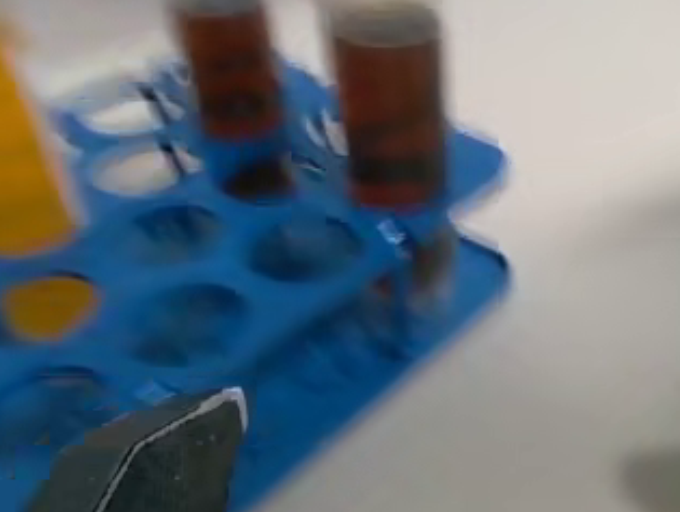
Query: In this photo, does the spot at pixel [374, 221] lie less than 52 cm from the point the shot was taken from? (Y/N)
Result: Y.
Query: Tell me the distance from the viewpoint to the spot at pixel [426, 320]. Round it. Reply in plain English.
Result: The camera sees the spot at pixel [426, 320] at a depth of 24 cm.
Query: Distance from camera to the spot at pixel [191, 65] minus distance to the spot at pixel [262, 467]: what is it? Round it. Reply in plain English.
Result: Depth-wise, the spot at pixel [191, 65] exceeds the spot at pixel [262, 467] by 5 cm.
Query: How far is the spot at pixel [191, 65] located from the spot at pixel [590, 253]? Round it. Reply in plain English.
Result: The 3D distance between the spot at pixel [191, 65] and the spot at pixel [590, 253] comes to 13 cm.
